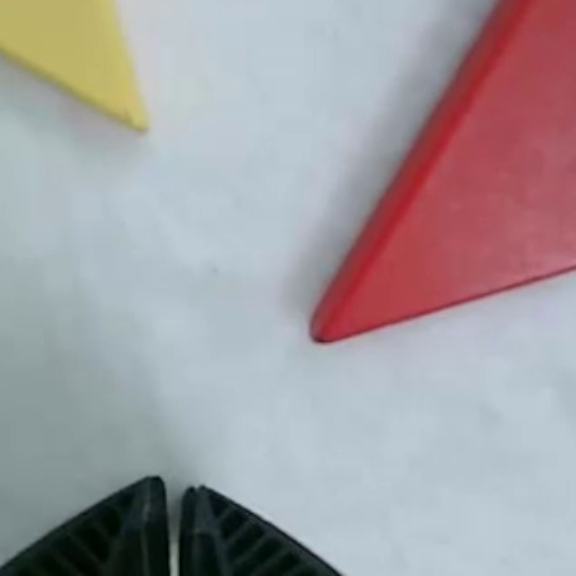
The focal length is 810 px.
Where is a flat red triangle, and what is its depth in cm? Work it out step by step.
Position in the image: (551, 162)
Edge pixels: (496, 5), (575, 267)
Apparent size = √((575 − 496)² + (267 − 5)²) = 274 px
Real size ≈ 3.3 cm
Distance from the camera = focal length × real size / apparent size = 810 × 3.3 / 274 = 9.8 cm
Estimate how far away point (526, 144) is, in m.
0.098
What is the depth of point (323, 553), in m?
0.126
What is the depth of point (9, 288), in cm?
11.1
